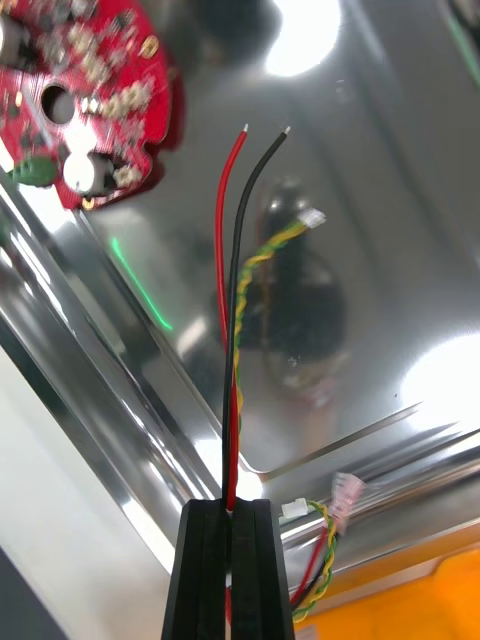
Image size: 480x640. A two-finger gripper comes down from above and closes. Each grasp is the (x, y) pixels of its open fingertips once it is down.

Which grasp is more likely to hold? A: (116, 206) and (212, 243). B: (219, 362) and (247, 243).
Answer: B

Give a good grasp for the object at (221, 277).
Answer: [[196, 289], [269, 305]]

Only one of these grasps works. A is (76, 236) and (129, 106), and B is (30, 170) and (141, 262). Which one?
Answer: A

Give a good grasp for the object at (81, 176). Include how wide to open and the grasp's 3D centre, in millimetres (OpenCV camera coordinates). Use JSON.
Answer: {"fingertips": [[87, 216], [122, 137]], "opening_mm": 39, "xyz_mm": [-56, -62, 174]}

